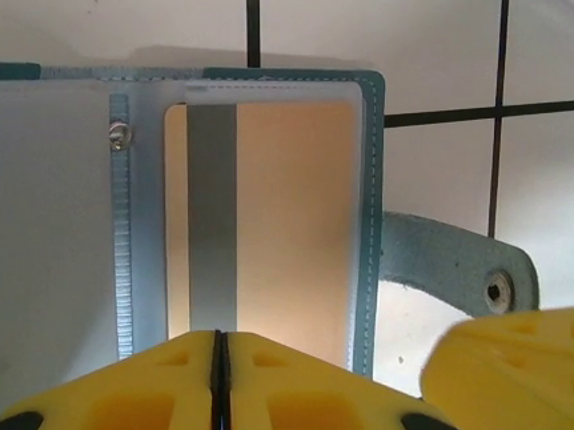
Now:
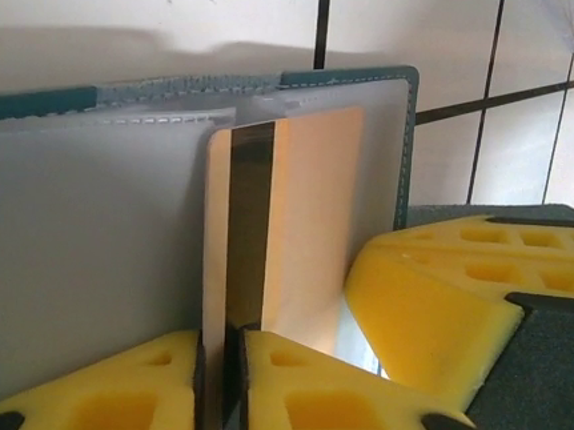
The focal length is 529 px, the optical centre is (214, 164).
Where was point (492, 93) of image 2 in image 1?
[508, 102]
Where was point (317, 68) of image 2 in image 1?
[252, 67]
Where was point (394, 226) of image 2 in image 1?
[369, 224]
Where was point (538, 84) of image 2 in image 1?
out of view
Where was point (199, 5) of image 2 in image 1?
[117, 15]
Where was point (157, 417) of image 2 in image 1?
on the gripper
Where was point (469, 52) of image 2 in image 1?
[463, 58]
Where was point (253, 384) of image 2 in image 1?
on the gripper
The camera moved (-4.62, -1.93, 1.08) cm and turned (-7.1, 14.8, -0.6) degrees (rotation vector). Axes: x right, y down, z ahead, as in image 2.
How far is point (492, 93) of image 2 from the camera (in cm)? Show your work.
Match in image 1: (508, 102)
Lens distortion: small
Without the rotation = (508, 102) rotated by (7.1, -14.8, 0.6) degrees = (353, 46)
Shift in x = 353 − 492 = -139 px
Pixels from centre = 353 − 214 = 139 px
Depth = (focal length × move right − pixels from centre × move ahead) / shift = (529 × (-4.62) − 139 × 1.08) / (-139) = (-2443.98 − 150.12) / (-139) = -2594.1 / (-139) = 18.7 cm
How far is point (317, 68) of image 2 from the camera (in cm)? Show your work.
Match in image 1: (252, 67)
Lens distortion: small
Without the rotation = (252, 67) rotated by (7.1, -14.8, 0.6) degrees = (114, -5)
Shift in x = 114 − 317 = -203 px
Pixels from centre = 114 − 214 = -100 px
Depth = (focal length × move right − pixels from centre × move ahead) / shift = (529 × (-4.62) − (-100) × 1.08) / (-203) = (-2443.98 − (-108)) / (-203) = -2335.98 / (-203) = 11.5 cm
